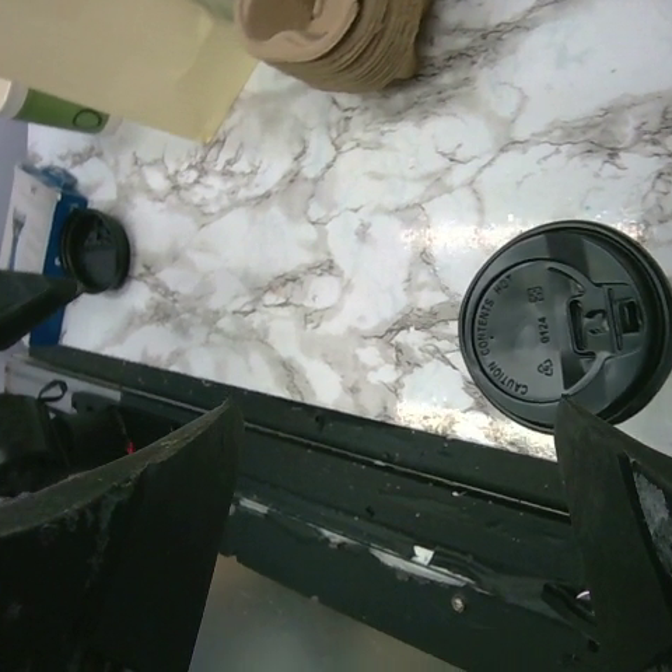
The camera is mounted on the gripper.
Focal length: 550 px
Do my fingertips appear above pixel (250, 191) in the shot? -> No.
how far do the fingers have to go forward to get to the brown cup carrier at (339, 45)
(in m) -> In the gripper's forward direction, the gap from the tips to the brown cup carrier at (339, 45) measures 0.251 m.
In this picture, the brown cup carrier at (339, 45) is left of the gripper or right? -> Horizontally, the brown cup carrier at (339, 45) is offset from the gripper to the left.
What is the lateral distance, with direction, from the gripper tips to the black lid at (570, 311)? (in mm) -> Taken left-right from the claw, the black lid at (570, 311) is located 67 mm right.
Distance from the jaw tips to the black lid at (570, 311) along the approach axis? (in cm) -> Along the gripper's pointing direction, the black lid at (570, 311) lies ahead of the fingertips by 6.9 cm.
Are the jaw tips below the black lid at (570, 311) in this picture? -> Yes.
